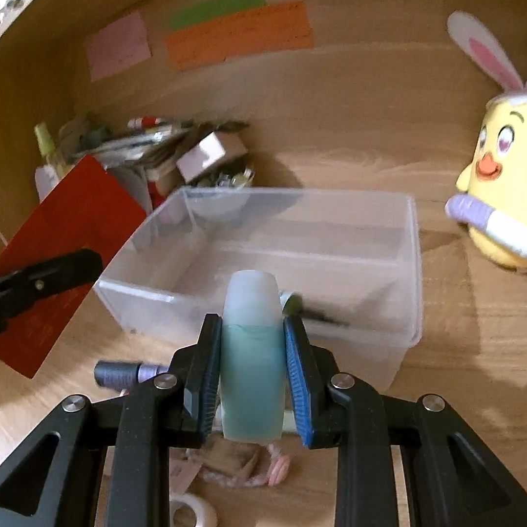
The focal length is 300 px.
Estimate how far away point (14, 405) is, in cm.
22.2
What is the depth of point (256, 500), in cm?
14.4
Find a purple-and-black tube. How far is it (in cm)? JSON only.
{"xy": [128, 370], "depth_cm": 22.0}
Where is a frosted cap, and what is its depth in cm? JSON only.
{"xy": [252, 299], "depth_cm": 12.2}
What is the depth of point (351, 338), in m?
0.16
